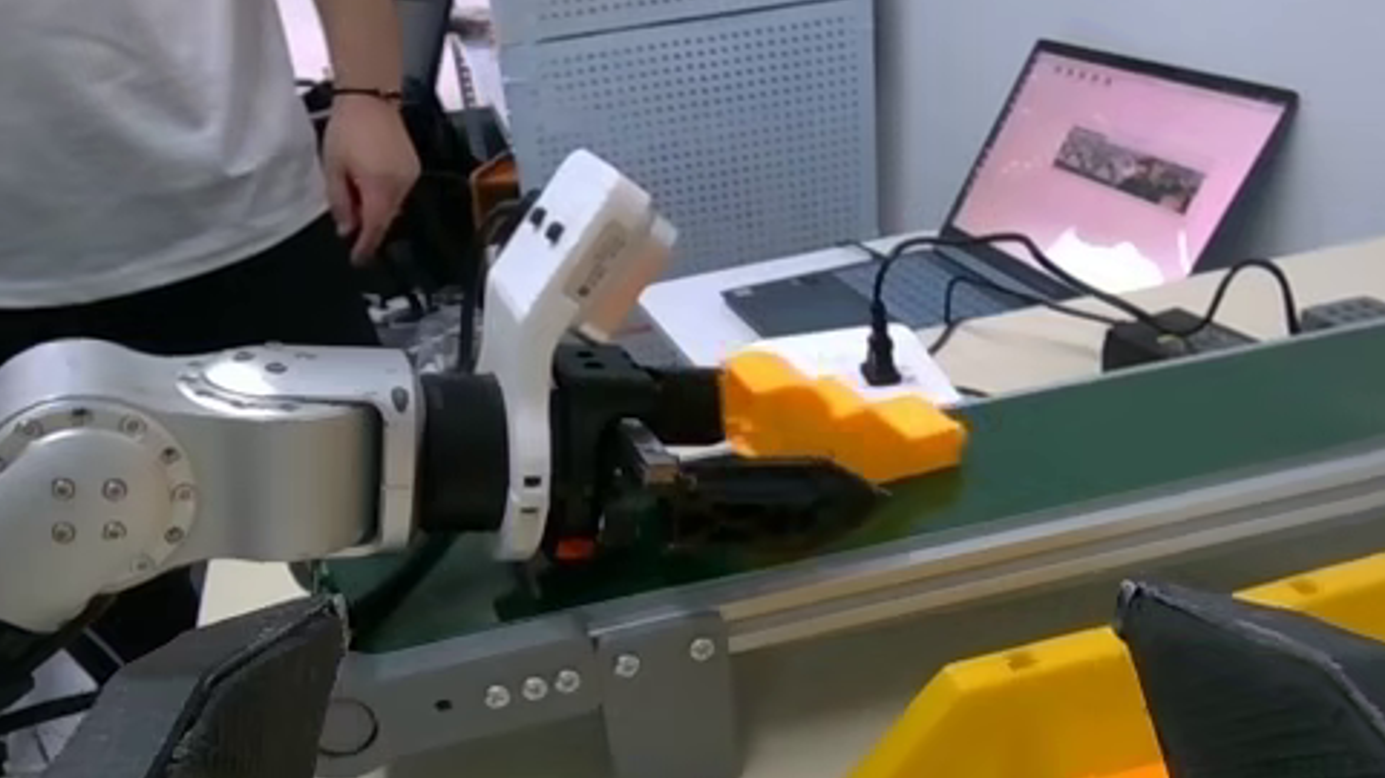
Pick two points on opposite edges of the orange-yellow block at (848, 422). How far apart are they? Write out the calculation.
Actual size ~ 8.2 cm
Endpoints: (724, 396), (963, 448)
Size in pixels = sqrt((963 - 724)**2 + (448 - 396)**2) = 245 px
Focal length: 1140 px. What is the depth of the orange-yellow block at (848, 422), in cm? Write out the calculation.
Distance from the camera = focal length * actual size / size in pixels = 1140 * 8.2 / 245 = 38.2 cm
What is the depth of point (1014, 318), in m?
0.711
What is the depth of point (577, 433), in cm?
32.5
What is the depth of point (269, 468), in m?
0.292
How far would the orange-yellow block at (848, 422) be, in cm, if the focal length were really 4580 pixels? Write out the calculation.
Distance from the camera = focal length * actual size / size in pixels = 4580 * 8.2 / 245 = 153.3 cm
